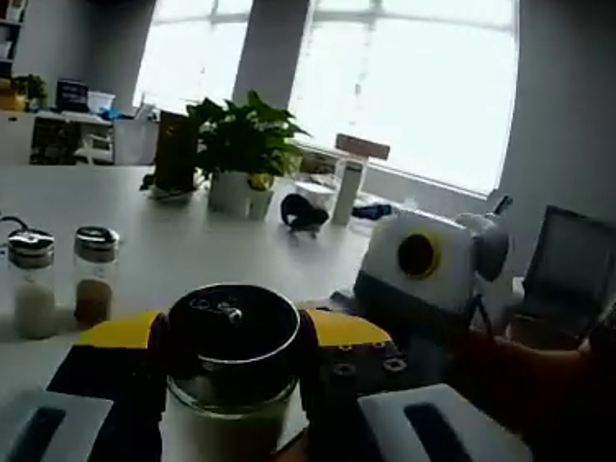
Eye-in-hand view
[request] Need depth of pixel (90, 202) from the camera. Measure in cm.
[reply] 75.4
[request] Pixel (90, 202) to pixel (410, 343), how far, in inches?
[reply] 33.2
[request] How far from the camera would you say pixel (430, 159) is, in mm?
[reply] 2318
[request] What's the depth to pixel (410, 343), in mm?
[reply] 183
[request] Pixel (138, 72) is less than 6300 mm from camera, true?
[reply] yep
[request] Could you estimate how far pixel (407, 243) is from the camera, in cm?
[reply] 19.2
